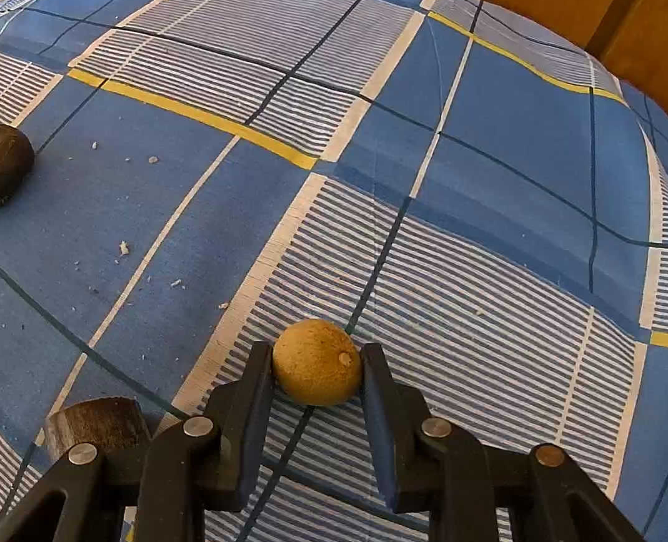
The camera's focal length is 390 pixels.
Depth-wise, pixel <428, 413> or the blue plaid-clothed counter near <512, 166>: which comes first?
pixel <428, 413>

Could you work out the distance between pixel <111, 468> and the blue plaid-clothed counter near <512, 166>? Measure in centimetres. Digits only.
19.4

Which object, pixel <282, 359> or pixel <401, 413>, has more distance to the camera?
pixel <282, 359>

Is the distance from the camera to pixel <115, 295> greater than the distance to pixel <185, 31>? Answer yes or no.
No

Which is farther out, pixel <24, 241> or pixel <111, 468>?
pixel <24, 241>

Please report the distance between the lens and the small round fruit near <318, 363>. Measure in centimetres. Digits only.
10.7

